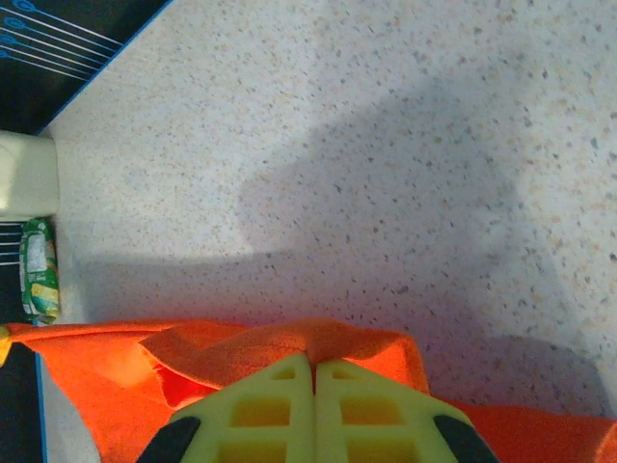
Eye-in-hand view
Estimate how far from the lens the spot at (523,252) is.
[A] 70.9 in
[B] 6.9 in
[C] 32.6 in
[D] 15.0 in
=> [B] 6.9 in
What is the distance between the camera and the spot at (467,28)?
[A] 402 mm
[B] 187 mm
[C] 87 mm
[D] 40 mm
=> [B] 187 mm
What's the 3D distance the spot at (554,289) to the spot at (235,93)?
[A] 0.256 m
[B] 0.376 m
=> [A] 0.256 m
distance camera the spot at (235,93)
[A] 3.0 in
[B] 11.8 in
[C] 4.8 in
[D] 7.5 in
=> [B] 11.8 in
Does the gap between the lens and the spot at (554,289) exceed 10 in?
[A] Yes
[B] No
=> [B] No
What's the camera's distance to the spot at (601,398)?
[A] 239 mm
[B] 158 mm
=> [B] 158 mm
